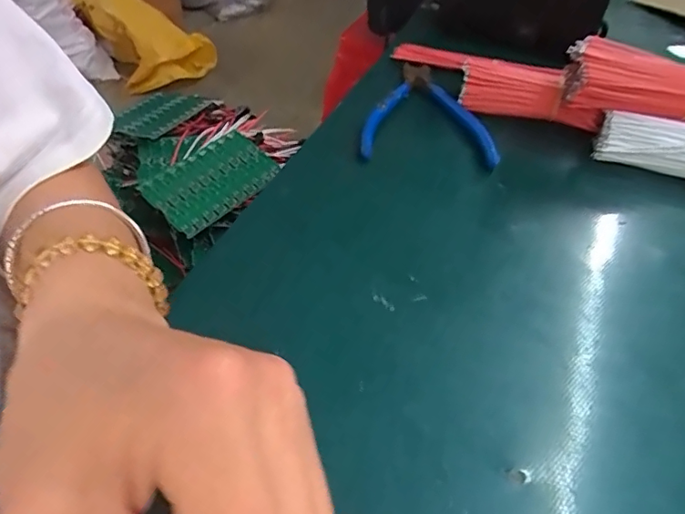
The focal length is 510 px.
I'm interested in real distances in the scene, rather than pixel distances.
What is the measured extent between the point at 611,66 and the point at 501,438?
26.9 centimetres

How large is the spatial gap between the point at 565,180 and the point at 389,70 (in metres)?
0.171

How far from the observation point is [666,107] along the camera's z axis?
0.349m

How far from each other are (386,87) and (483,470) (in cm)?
30.2

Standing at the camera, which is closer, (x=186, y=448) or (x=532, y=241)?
(x=186, y=448)

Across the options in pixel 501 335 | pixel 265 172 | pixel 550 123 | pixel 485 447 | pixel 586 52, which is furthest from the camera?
pixel 265 172

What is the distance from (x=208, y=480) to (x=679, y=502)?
204 millimetres

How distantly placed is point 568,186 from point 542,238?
0.084 metres

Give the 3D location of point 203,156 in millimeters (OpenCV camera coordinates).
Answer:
(-165, -119, 609)

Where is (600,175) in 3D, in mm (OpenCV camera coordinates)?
(185, -58, 369)

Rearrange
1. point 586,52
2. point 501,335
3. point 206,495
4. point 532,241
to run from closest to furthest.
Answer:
point 206,495, point 501,335, point 532,241, point 586,52

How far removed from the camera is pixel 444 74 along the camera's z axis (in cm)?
43.9

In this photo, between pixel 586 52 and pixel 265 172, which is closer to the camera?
pixel 586 52

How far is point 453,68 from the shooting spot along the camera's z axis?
1.446ft

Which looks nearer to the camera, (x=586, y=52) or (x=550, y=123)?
(x=586, y=52)

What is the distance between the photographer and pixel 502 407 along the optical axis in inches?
9.21

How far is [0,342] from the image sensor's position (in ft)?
0.790

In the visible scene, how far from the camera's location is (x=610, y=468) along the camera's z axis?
8.56 inches

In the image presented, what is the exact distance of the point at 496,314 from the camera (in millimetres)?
274

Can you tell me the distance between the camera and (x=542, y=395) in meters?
0.238

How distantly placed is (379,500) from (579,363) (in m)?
0.121

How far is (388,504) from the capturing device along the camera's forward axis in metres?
0.197

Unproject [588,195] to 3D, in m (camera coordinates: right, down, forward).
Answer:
(0.182, -0.045, 0.380)
